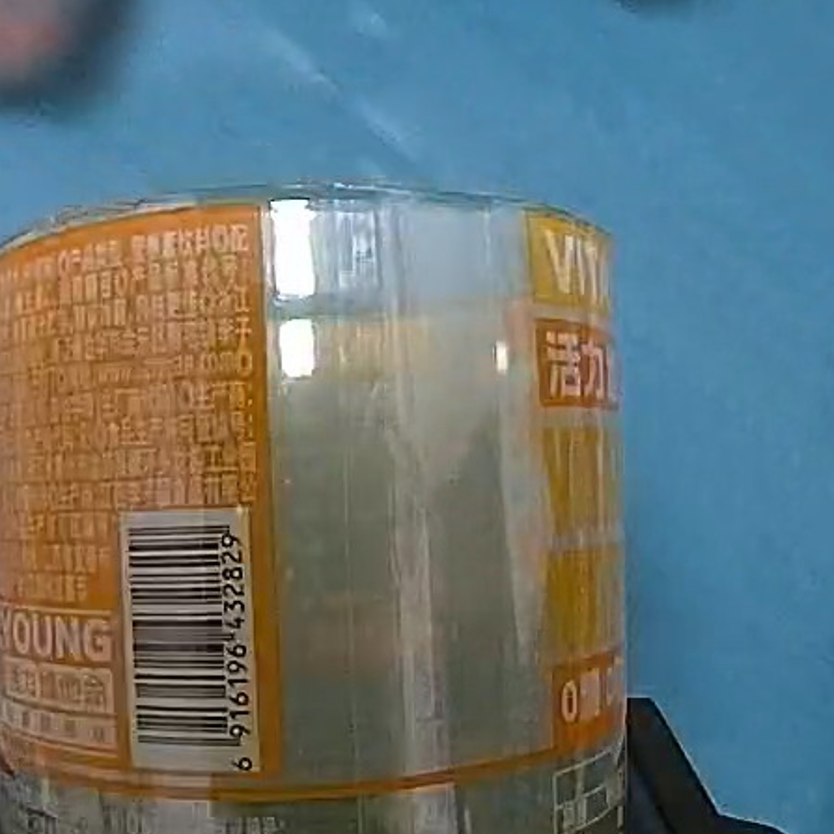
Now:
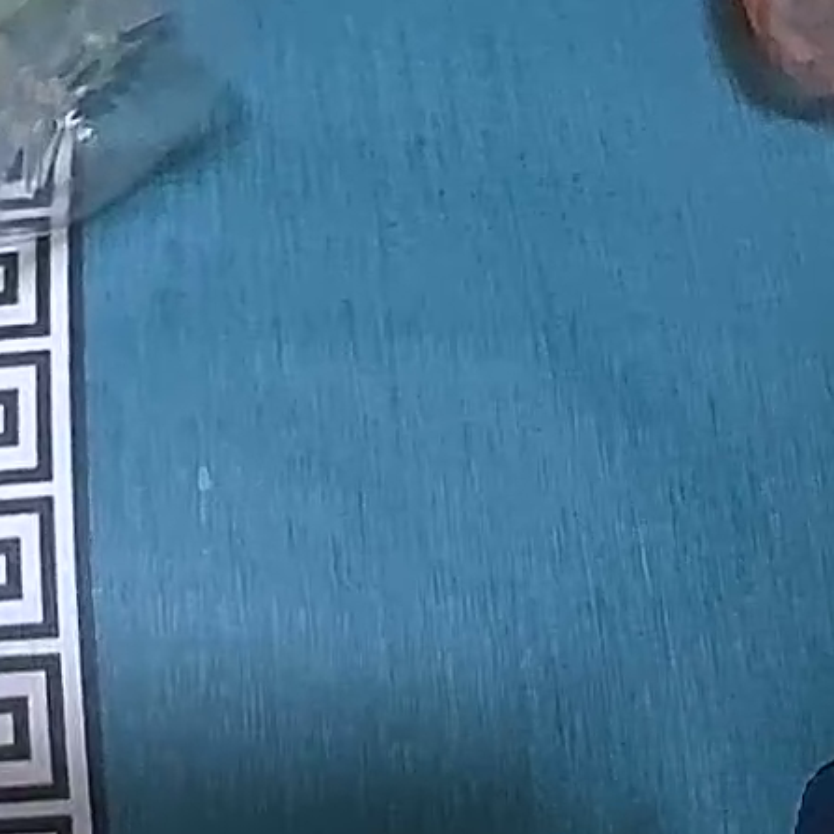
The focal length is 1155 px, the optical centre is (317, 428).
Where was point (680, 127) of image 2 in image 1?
out of view
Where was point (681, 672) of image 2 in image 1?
out of view
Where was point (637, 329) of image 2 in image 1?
out of view
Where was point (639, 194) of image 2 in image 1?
out of view
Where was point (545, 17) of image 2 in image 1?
out of view
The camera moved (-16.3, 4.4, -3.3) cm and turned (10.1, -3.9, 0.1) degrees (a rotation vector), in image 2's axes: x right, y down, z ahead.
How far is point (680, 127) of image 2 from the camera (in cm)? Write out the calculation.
In image 1: out of view, so can't triangulate
Depth ~ 21.6 cm
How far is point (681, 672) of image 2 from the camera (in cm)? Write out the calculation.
In image 1: out of view, so can't triangulate
Depth ~ 18.1 cm
